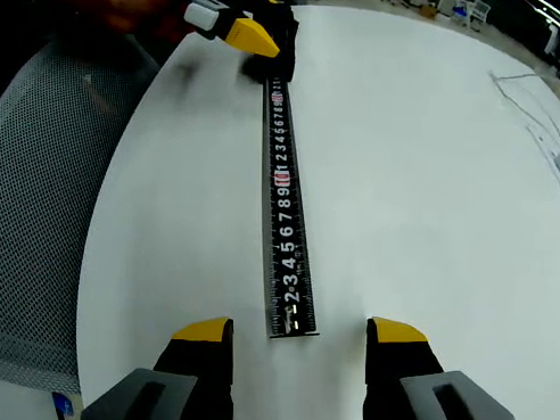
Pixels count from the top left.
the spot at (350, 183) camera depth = 17.0 cm
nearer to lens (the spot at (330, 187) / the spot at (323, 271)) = the spot at (323, 271)
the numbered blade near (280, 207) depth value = 15.2 cm
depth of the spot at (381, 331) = 8.6 cm
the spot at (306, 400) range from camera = 10.8 cm
